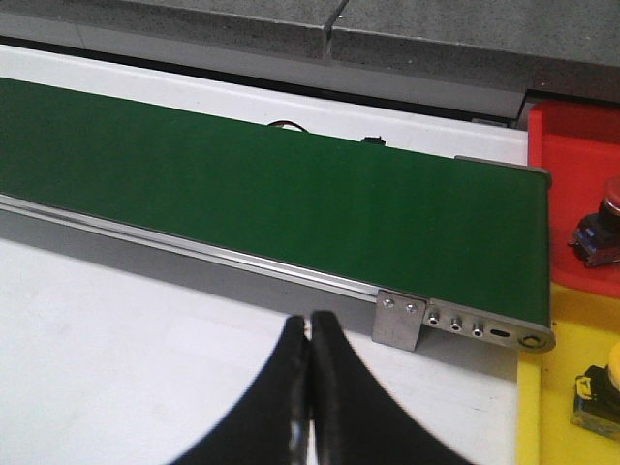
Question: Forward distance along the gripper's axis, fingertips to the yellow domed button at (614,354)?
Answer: about 14.3 cm

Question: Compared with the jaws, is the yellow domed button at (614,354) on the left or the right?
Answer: right

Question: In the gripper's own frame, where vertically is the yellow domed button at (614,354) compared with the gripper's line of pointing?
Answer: down: 10.3 cm

